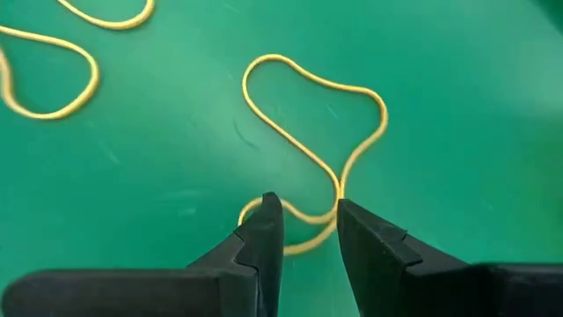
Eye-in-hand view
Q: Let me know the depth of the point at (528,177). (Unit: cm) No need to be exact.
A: 15 cm, roughly.
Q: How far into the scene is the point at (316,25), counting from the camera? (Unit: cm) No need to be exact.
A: Its depth is about 15 cm.
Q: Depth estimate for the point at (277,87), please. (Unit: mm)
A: Looks like 143 mm.
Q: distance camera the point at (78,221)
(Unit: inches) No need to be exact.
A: 5 in.
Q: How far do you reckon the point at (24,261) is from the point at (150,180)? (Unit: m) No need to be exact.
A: Around 0.06 m, point to point.
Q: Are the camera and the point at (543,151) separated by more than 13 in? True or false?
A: false
